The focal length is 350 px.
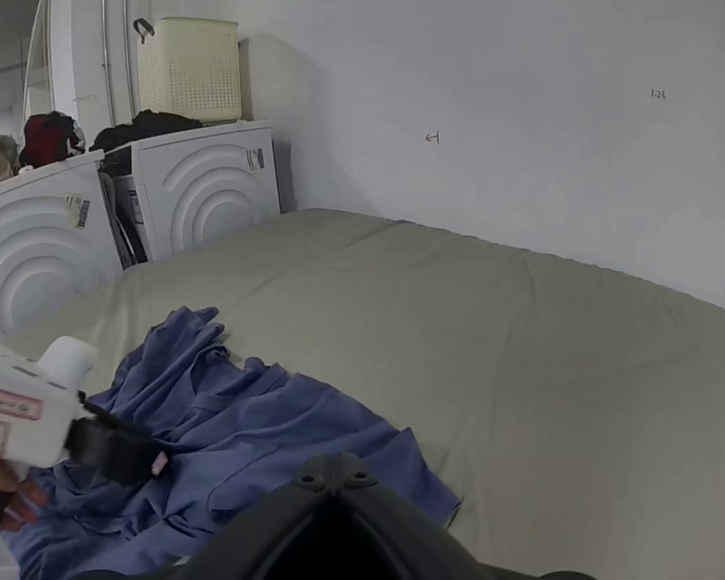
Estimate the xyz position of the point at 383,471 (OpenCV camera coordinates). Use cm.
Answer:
(2.0, 15.3, 26.5)

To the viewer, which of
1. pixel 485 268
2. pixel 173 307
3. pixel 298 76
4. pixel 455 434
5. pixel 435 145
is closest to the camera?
pixel 455 434

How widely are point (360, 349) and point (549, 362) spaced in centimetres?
26.1

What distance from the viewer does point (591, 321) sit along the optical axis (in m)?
0.511

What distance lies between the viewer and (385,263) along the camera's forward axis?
73.6 centimetres

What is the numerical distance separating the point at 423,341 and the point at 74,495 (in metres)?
0.461

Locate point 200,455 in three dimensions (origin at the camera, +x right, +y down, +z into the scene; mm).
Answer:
(-151, 155, 275)

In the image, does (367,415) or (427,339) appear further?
(427,339)

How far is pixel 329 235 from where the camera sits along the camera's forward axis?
932 mm

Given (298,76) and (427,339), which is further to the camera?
(298,76)

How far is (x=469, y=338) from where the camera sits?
18.79 inches

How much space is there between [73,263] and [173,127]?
58.5 centimetres

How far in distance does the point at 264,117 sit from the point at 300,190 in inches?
15.07

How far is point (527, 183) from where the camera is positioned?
0.874 m

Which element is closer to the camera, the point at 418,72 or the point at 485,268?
the point at 485,268

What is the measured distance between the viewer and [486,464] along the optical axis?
287 mm

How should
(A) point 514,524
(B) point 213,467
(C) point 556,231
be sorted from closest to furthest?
1. (A) point 514,524
2. (B) point 213,467
3. (C) point 556,231

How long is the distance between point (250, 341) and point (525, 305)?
0.458 meters

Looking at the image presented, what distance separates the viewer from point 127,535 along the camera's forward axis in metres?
0.198

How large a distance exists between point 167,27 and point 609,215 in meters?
1.572

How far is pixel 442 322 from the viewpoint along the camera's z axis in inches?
20.46

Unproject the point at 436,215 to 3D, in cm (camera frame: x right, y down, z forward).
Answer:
(24.0, -23.9, 108.5)

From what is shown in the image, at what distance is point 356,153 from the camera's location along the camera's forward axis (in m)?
1.177
